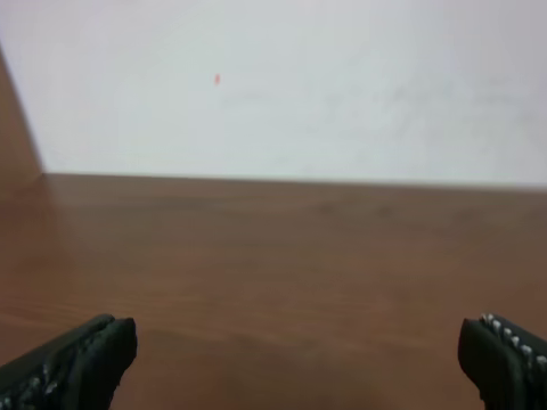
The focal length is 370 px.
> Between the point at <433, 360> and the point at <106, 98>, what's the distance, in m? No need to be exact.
0.60 m
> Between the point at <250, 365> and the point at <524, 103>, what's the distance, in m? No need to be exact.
0.53 m
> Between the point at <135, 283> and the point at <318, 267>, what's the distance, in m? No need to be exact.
0.20 m
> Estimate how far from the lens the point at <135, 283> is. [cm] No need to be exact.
41 cm
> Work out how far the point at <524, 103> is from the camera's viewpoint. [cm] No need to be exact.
52 cm
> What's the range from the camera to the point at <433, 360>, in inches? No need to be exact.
12 in
